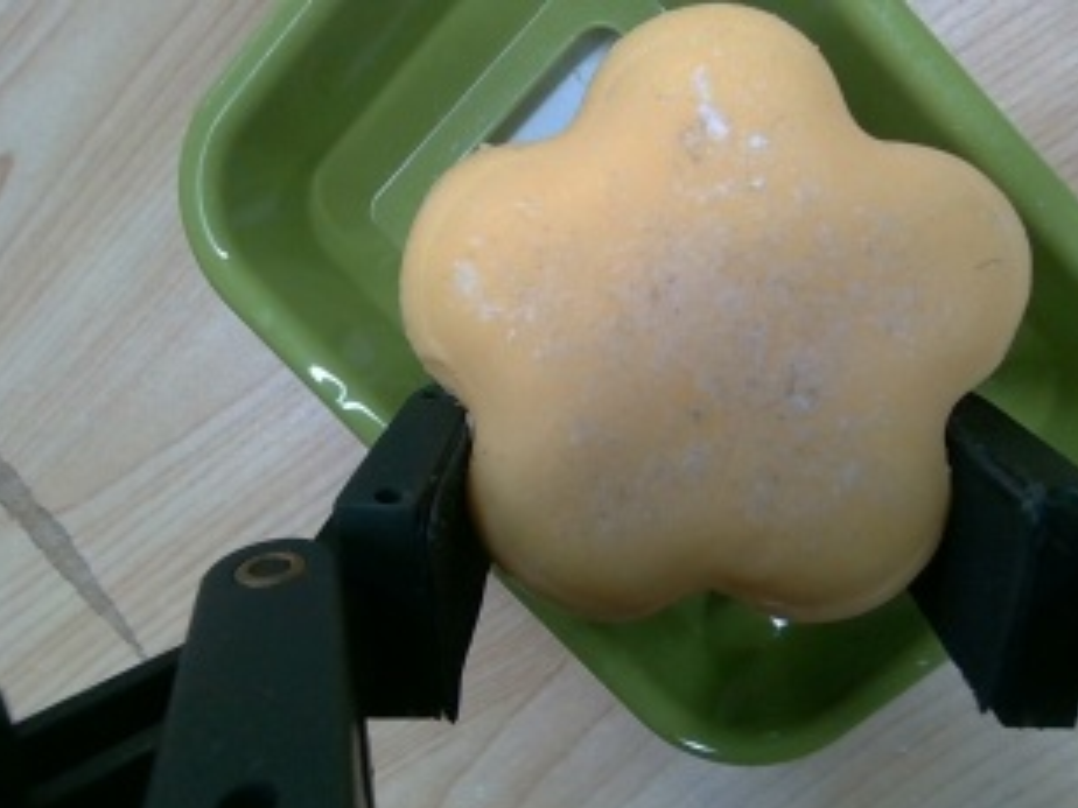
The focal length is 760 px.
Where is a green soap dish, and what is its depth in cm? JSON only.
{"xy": [369, 89], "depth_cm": 11.9}
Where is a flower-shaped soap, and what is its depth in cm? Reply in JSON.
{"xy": [719, 281], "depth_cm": 7.3}
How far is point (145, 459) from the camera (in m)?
0.158
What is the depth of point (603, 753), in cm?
15.9
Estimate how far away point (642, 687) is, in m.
0.117
